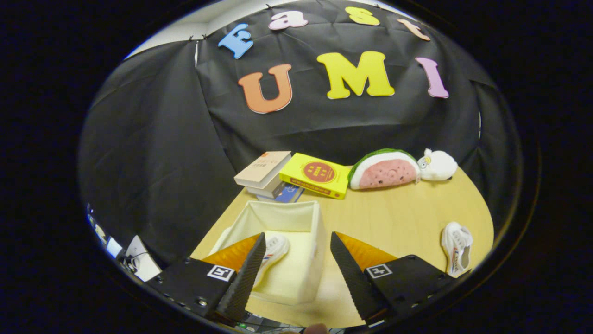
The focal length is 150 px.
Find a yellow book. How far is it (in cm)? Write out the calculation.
Position in the image: (316, 175)
Opposite edges: (285, 164), (347, 185)
Apparent span = √((347 − 285)² + (185 − 164)²) = 65 px
Actual span ≈ 26.5 cm
Depth = focal length × actual span / apparent span = 150 × 26.5 / 65 = 61.2 cm
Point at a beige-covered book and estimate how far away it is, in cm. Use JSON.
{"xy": [263, 167], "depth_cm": 65.0}
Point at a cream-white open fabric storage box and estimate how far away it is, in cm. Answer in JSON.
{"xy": [296, 217], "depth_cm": 36.3}
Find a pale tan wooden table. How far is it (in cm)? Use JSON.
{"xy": [399, 217], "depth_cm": 37.1}
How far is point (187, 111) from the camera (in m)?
0.659
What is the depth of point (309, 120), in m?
0.742
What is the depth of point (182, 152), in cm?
67.6
